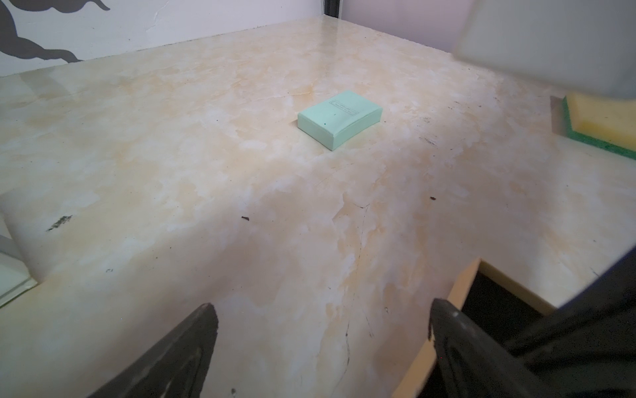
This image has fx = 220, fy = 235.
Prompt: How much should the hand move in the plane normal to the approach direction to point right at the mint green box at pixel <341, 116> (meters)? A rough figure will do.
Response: You'd move 0.02 m right and 0.05 m up.

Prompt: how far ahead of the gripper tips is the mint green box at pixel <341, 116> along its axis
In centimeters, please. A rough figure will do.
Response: 17 cm from the fingertips.

